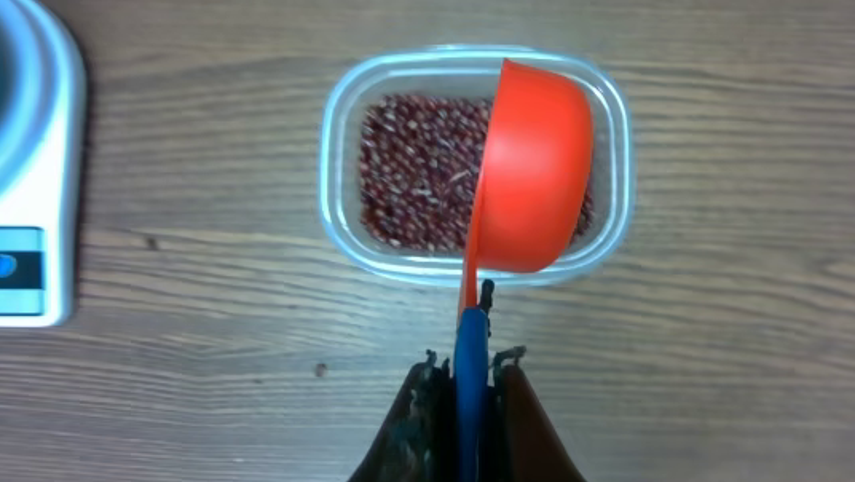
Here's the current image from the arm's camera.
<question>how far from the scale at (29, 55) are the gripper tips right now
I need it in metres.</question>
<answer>0.369 m.</answer>
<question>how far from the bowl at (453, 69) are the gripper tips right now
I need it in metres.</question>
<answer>0.207 m.</answer>
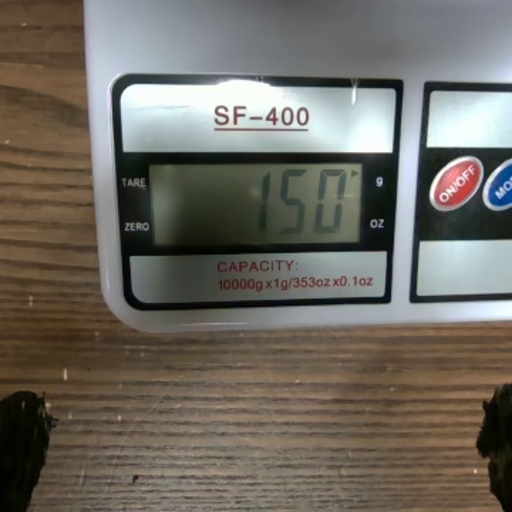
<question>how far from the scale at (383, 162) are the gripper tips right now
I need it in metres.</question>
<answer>0.066 m.</answer>
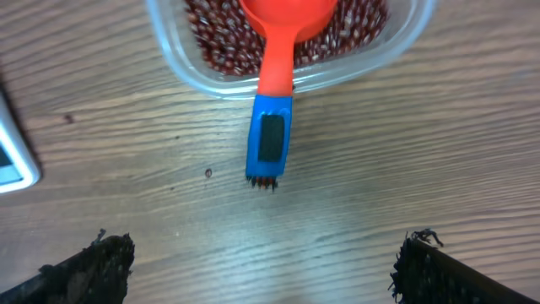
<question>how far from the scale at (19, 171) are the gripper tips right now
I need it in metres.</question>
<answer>0.278 m.</answer>
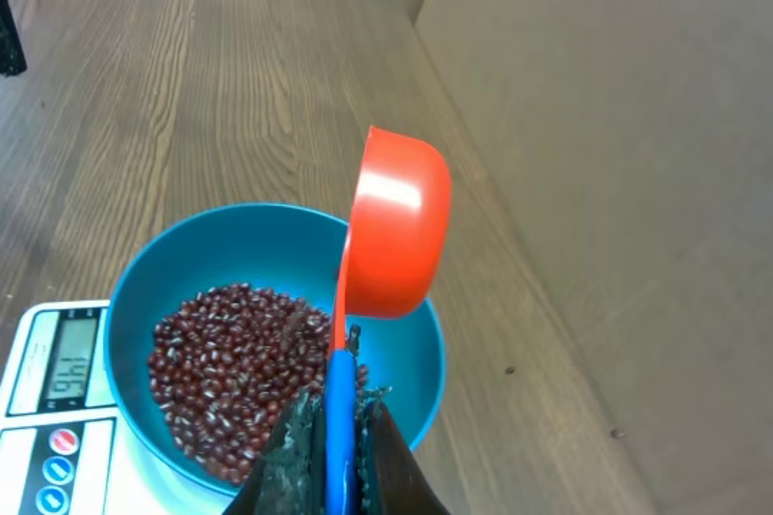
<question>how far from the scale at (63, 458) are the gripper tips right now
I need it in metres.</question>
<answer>0.217 m.</answer>
